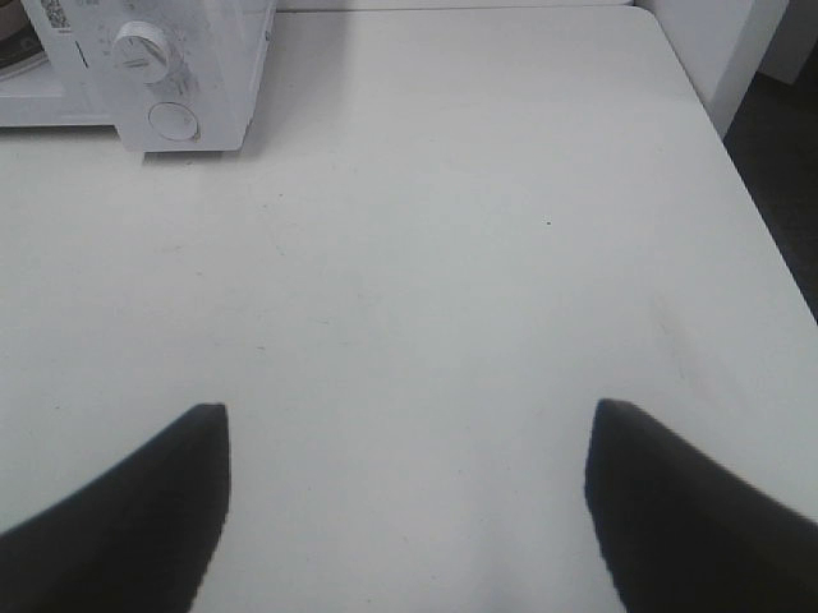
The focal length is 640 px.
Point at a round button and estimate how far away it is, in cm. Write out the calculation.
Position in the image: (171, 120)
Endpoints: (148, 121), (197, 121)
Size in pixels = 197 - 148 = 49 px
Physical size ≈ 3.6 cm
Depth = focal length · physical size / size in pixels = 640 · 3.6 / 49 = 47.0 cm
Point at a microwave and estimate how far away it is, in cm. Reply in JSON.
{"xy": [162, 70], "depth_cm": 43.7}
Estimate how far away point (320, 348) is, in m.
0.412
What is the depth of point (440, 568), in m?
0.325
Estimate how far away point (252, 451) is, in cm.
36.8
